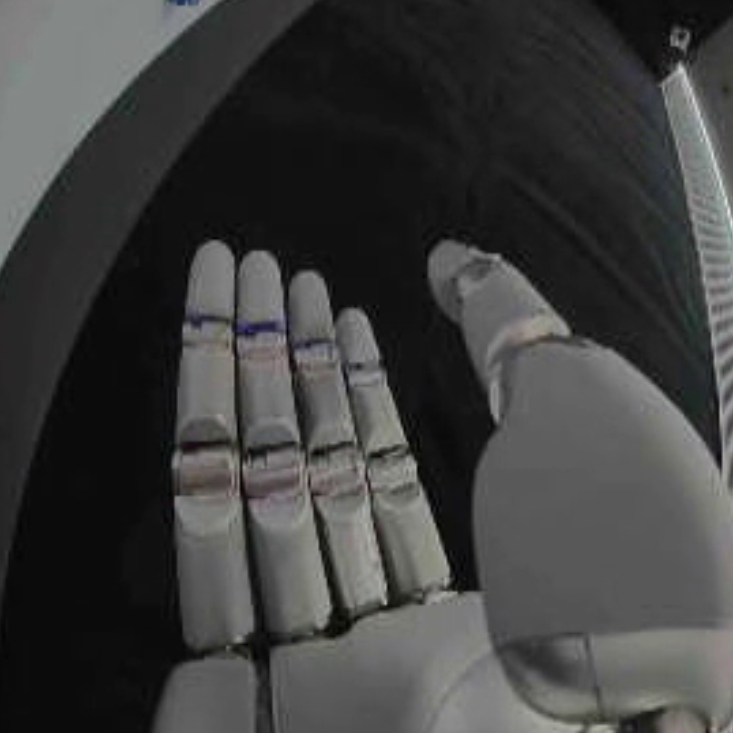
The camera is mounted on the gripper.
From where the picture was taken, pixel (723, 431) is about 1003 millimeters away.
Looking at pixel (524, 186) and pixel (685, 113), the camera sits closer to pixel (524, 186).
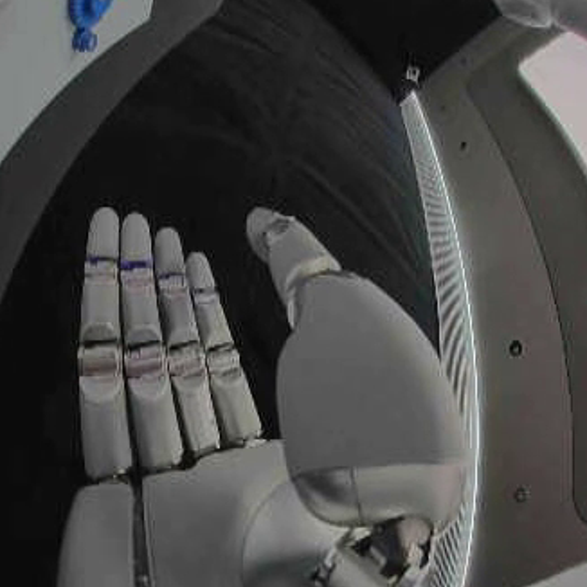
From where the picture was taken, pixel (325, 166) is about 1046 millimeters away.
Looking at pixel (285, 101) and pixel (377, 218), the camera sits closer to pixel (285, 101).
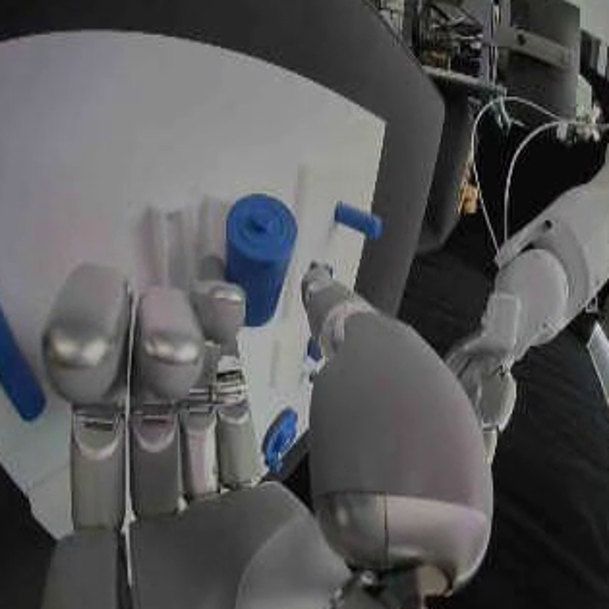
From where the picture was taken, pixel (298, 327) is about 264 millimeters away.
Looking at pixel (345, 267) and pixel (347, 70), the camera sits closer to pixel (347, 70).
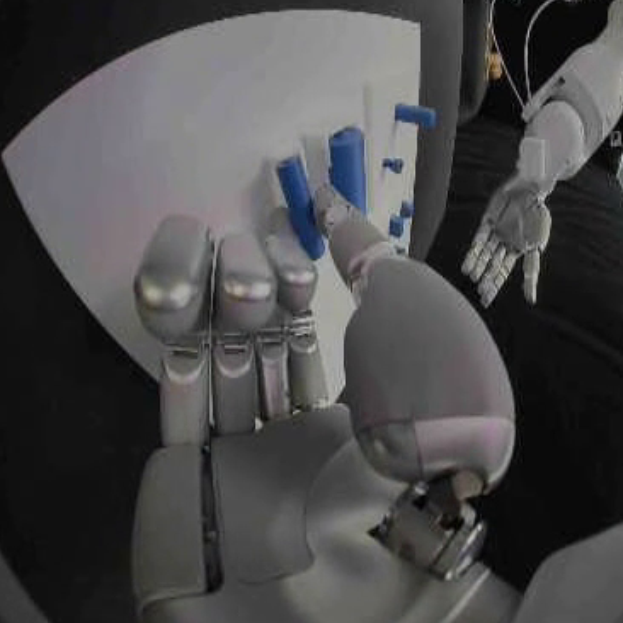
From where the picture was taken, pixel (276, 143) is about 130 millimeters away.
Looking at pixel (145, 201) and pixel (145, 342), the camera sits closer to pixel (145, 201).
